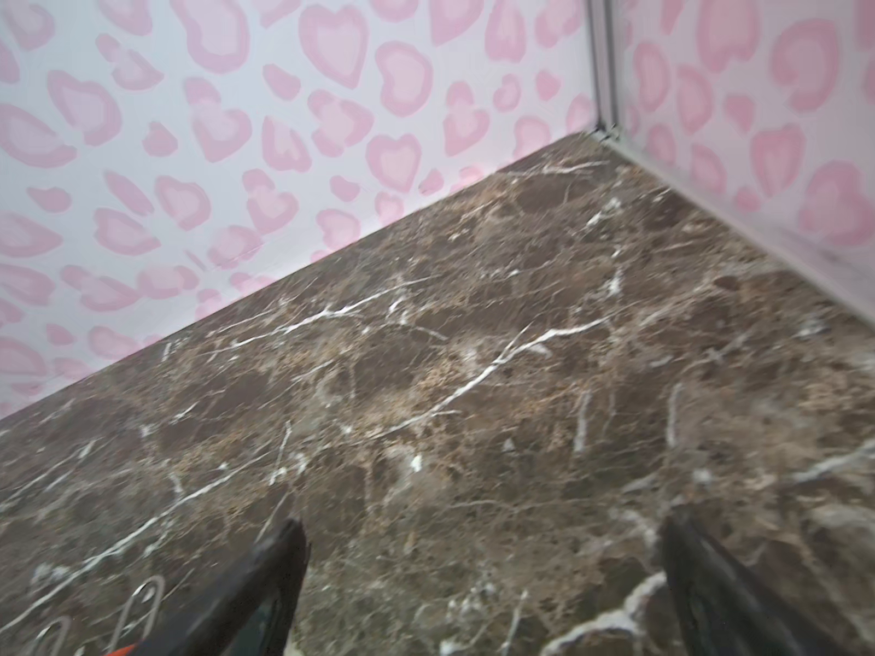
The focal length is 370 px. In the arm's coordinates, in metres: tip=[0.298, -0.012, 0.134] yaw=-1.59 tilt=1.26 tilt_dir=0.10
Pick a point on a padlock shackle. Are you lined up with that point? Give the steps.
Padlock shackle: pixel (144, 602)
Going straight down, the gripper lands at: (567, 620)
Gap right in the picture ≈ -0.305 m
Gap up in the picture ≈ 0.024 m
Picture right, in the arm's axes = (cos(yaw), sin(yaw)) = (cos(-1.59), sin(-1.59)) = (-0.019, -1.000)
Picture up, in the arm's axes = (-sin(yaw), cos(yaw)) = (1.000, -0.019)
Move = gap right * picture right + gap up * picture up = -0.305 * (-0.019, -1.000) + 0.024 * (1.000, -0.019) = (0.030, 0.305) m
Target = tip + move = (0.298, -0.012) + (0.030, 0.305) = (0.328, 0.293) m
Length of the move = sqrt(0.030^2 + 0.305^2) = 0.306 m
Lined up (within 0.02 m)? 0.306 >= 0.02, so no
